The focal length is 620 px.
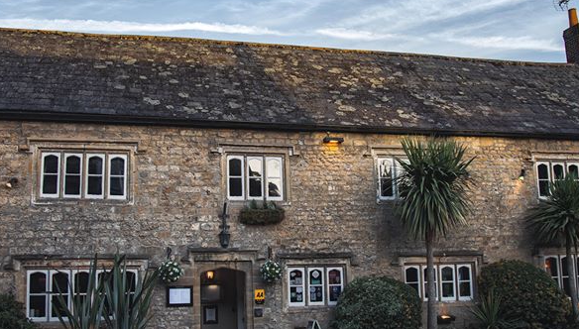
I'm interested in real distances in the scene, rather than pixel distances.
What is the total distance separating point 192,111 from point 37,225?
14.6 feet

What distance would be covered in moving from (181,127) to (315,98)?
13.0ft

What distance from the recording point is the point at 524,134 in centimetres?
1702

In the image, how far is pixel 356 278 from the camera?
49.3ft

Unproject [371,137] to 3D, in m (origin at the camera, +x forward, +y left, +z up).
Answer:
(16.02, -2.11, 0.71)

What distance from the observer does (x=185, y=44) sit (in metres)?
18.3

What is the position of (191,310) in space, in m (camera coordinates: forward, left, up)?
(13.97, 2.23, -3.34)

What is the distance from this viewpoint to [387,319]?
1394 centimetres

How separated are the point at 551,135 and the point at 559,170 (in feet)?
3.47

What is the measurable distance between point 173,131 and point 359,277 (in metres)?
5.75

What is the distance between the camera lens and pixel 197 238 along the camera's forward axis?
14353 mm

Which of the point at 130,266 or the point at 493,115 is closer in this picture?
the point at 130,266

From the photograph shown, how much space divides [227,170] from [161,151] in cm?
166

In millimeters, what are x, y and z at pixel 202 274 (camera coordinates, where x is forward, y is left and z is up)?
(15528, 2205, -2802)

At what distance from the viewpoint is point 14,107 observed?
541 inches

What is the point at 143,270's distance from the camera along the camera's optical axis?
45.5ft

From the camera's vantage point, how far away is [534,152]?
17225 millimetres

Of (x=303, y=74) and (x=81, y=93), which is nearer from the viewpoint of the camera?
(x=81, y=93)

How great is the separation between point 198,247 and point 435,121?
7238 mm

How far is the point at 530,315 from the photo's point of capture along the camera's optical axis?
14.8m
